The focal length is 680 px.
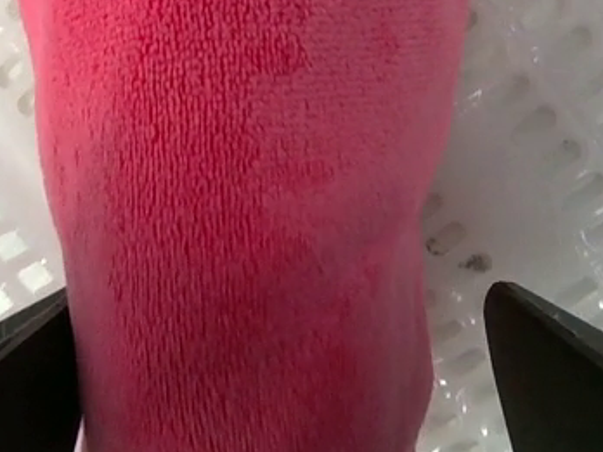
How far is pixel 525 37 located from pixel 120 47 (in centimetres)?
10.0

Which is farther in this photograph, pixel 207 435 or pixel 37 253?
pixel 37 253

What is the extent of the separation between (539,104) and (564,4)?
0.023 meters

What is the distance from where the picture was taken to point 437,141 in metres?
0.113

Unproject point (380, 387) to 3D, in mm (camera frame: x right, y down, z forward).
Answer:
(13, 26, 110)

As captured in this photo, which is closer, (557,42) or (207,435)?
(207,435)

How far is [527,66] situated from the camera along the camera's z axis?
0.510 feet

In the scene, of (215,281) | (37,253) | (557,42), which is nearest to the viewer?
(215,281)

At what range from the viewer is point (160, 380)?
3.93 inches

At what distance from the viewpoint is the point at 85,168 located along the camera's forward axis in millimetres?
98

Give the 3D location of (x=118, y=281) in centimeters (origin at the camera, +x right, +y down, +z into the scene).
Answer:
(-2.6, 0.8, 9.9)

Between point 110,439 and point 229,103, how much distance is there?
0.183 ft

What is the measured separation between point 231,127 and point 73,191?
27 mm

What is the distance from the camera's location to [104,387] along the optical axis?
0.105 meters

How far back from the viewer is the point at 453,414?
18.3 centimetres

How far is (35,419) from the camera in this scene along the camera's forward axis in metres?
0.113

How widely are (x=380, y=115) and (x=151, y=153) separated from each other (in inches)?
1.30

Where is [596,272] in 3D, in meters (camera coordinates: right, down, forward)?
(0.071, 0.011, 0.164)

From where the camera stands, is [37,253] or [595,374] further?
[37,253]

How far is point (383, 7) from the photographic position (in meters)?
0.095

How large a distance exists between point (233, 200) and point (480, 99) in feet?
0.288

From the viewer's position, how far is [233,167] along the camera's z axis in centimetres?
9.3

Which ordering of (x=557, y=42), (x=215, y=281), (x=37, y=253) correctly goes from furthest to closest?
1. (x=37, y=253)
2. (x=557, y=42)
3. (x=215, y=281)
